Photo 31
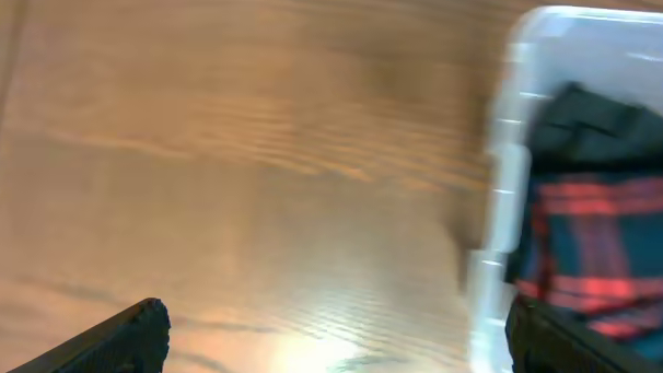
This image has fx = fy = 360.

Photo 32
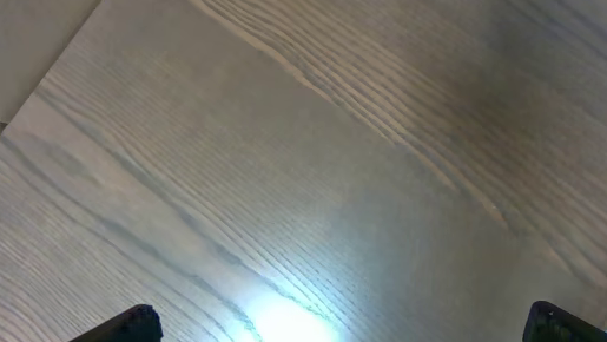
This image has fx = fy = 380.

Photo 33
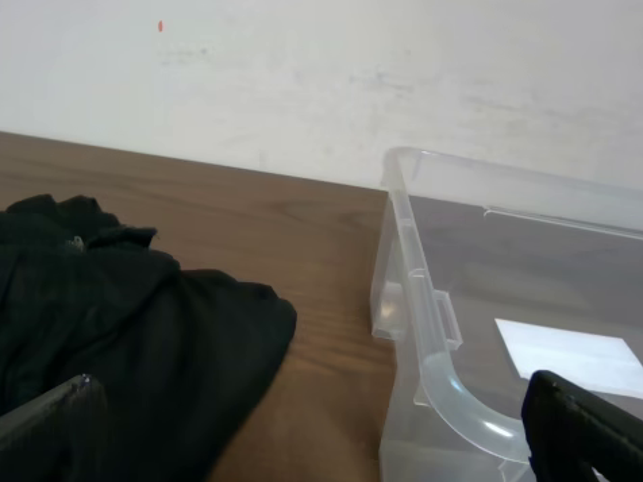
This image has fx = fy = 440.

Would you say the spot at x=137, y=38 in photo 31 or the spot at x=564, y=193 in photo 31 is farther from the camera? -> The spot at x=137, y=38 in photo 31.
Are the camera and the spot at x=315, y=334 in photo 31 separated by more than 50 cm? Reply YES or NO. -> NO.
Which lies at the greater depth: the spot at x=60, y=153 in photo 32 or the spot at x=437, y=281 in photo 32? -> The spot at x=60, y=153 in photo 32.
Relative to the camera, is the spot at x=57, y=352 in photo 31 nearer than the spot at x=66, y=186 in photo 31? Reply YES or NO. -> YES.
